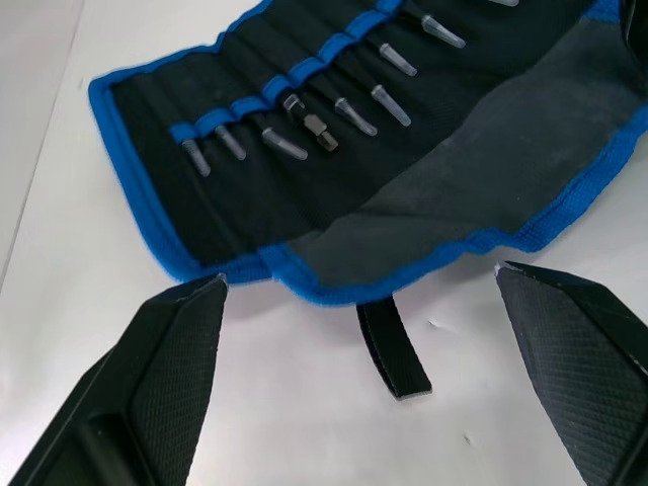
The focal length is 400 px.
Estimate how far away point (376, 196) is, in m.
0.142
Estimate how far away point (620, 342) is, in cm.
6.2
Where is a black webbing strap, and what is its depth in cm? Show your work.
Pixel: (392, 353)
Edge pixels: (372, 358), (409, 341)
Apparent span = sqrt((409 - 372)**2 + (358 - 341)**2) = 41 px
Real span ~ 1.3 cm
Depth = focal length * real span / apparent span = 400 * 1.3 / 41 = 12.7 cm
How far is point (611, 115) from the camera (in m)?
0.138
